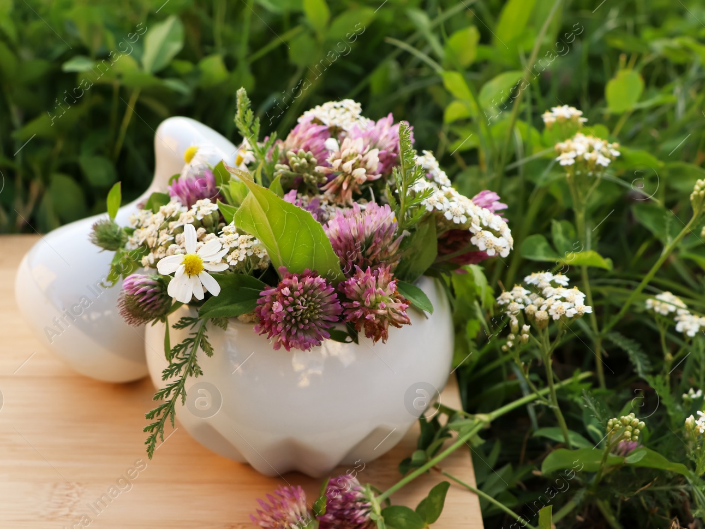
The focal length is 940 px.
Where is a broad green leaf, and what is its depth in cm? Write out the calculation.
Location: (286, 231)
Opposite edges: (229, 170), (342, 280)
Size in the image = √((342 - 229)² + (280 - 170)²) = 158 px
Actual size ≈ 4.6 cm
Distance = focal length × actual size / size in the image = 940 × 4.6 / 158 = 27.4 cm
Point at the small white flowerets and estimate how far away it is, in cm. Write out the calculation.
Location: (461, 210)
Opposite edges: (416, 162), (509, 253)
Size in the image = √((509 - 416)² + (253 - 162)²) = 130 px
Actual size ≈ 4.1 cm
Distance = focal length × actual size / size in the image = 940 × 4.1 / 130 = 29.6 cm
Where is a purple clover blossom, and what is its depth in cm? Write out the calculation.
Location: (298, 310)
Opposite edges: (260, 333), (333, 288)
Size in the image = √((333 - 260)² + (333 - 288)²) = 86 px
Actual size ≈ 2.5 cm
Distance = focal length × actual size / size in the image = 940 × 2.5 / 86 = 27.3 cm
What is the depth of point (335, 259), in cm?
28.1
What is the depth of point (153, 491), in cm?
32.8
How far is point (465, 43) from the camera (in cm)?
46.1
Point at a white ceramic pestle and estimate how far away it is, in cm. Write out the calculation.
Location: (86, 266)
Opposite edges: (55, 353), (186, 117)
Size in the image = √((186 - 55)² + (353 - 117)²) = 270 px
Actual size ≈ 10.1 cm
Distance = focal length × actual size / size in the image = 940 × 10.1 / 270 = 35.2 cm
